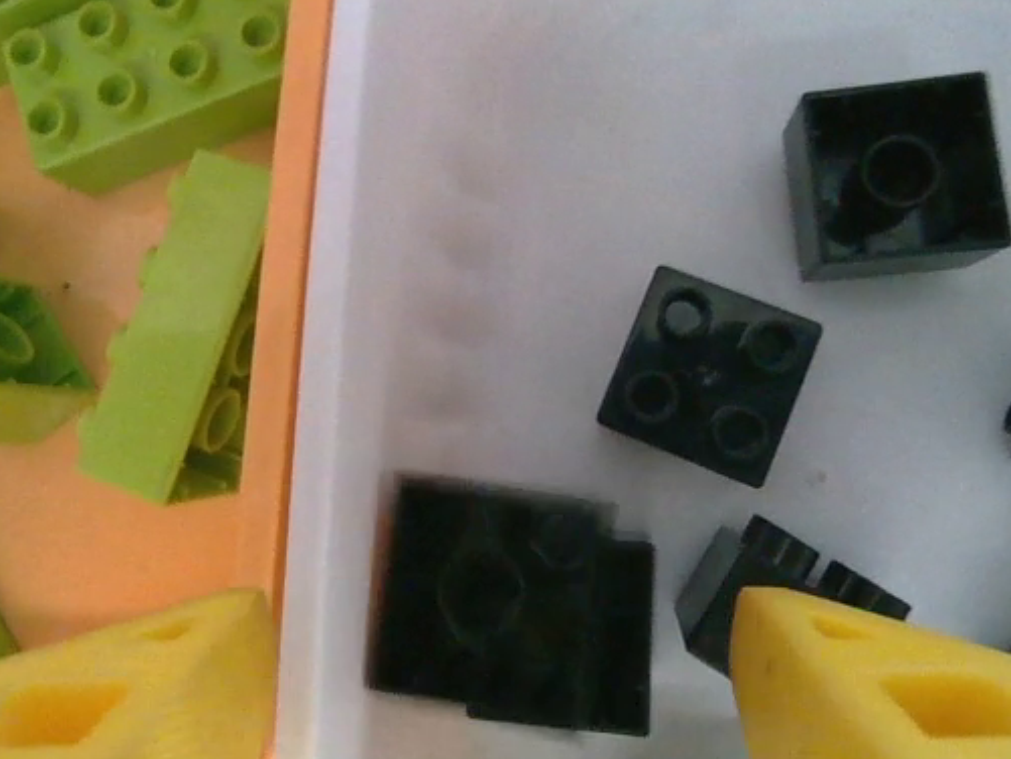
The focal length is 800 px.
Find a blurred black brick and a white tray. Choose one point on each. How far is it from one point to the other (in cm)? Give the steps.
Blurred black brick: at (509, 604), depth ≈ 14.1 cm
White tray: at (519, 79), depth ≈ 17.1 cm
Offset across the image ≈ 10.3 cm
Depth offset = 17.1 - 14.1 = 3.0 cm
Distance = √(offset across the image² + depth offset²) = √(10.3² + 3.0²) = 10.7 cm
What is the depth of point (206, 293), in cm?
14.4
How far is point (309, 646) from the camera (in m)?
0.102
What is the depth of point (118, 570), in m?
0.173
